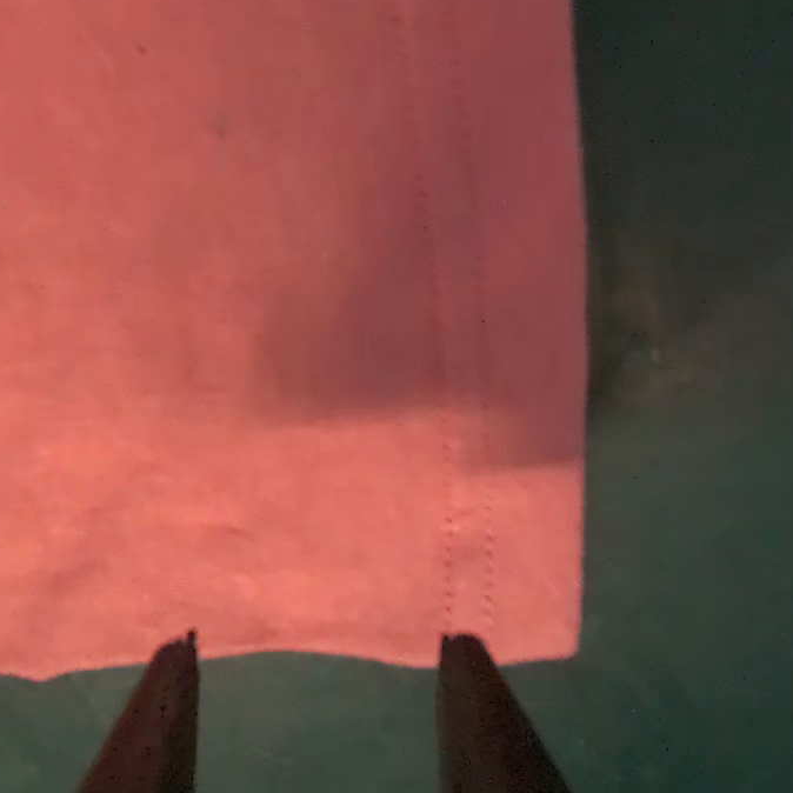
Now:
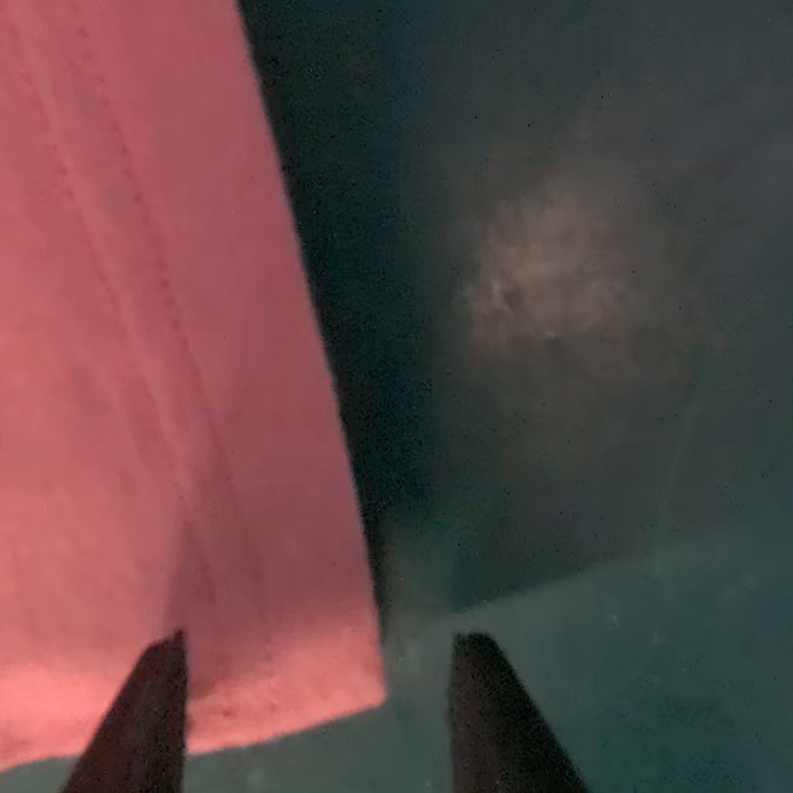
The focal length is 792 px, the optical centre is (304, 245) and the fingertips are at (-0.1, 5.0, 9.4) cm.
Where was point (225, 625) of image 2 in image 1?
[456, 567]
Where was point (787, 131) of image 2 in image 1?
out of view
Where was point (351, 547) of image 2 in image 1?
[570, 521]
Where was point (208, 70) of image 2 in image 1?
[545, 139]
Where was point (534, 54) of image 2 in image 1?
[788, 160]
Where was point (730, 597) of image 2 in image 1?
out of view
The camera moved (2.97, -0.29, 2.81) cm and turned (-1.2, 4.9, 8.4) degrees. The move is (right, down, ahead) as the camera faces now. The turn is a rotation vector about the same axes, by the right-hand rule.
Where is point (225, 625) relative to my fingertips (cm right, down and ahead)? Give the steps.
Same point in image 1: (456, 567)
Lens distortion: small
Without the rotation = (456, 567) rotated by (1.2, -4.9, -8.4) degrees = (429, 523)
Disparity in x = 429 − 225 = 204 px
Pixels from centre = 429 − 304 = 125 px
Depth = (focal length × move right − pixels from centre × move ahead) / disparity = (792 × 2.97 − 125 × 2.81) / 204 = (2352.24 − 351.25) / 204 = 2000.99 / 204 = 9.8 cm
Right of the camera ≈ -1.0 cm
Down from the camera ≈ 4.4 cm
From the fingertips = (right, down, depth) − fingertips = (-1.0, 4.4, 9.8) − (-0.1, 5.0, 9.4) = (-0.9, -0.6, 0.4) cm
Between the fingers? maybe
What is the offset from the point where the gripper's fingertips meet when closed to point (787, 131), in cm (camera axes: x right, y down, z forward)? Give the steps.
Same point in image 1: out of view, so can't triangulate
Estimated depth ≈ 8.5 cm
Right of the camera = (x − centre x) × depth / focal length = (787 − 304) × 8.5 / 792 = 5.2 cm
Down from the camera = (y − centre y) × depth / focal length = (131 − 245) × 8.5 / 792 = -1.2 cm
From the fingertips = (right, down, depth) − fingertips = (5.2, -1.2, 8.5) − (-0.1, 5.0, 9.4) = (5.3, -6.2, -0.9) cm
Between the fingers? no
